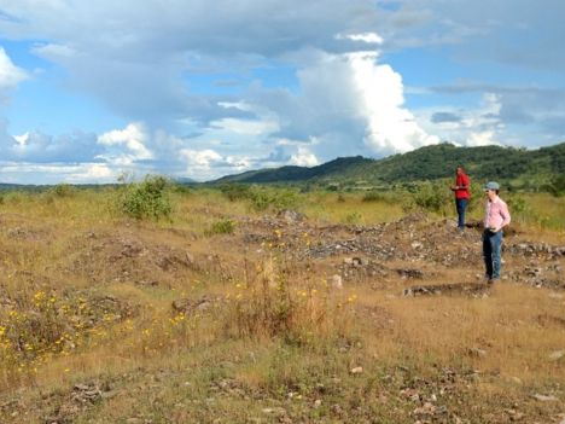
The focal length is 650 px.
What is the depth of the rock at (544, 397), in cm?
554.7
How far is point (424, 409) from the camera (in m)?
5.305
